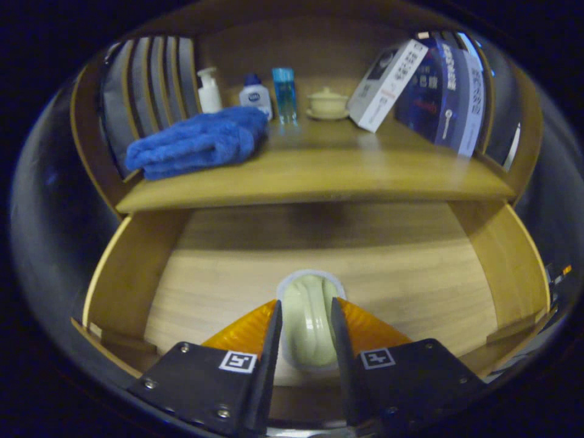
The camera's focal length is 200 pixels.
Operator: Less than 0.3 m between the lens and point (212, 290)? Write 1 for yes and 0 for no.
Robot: 1
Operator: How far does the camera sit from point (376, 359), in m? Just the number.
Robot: 0.055
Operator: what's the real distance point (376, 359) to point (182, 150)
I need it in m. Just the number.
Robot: 0.250
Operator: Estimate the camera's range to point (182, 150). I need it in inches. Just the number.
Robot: 7.2
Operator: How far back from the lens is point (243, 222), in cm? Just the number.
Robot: 30.4
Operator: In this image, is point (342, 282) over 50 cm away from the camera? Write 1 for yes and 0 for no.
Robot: 0
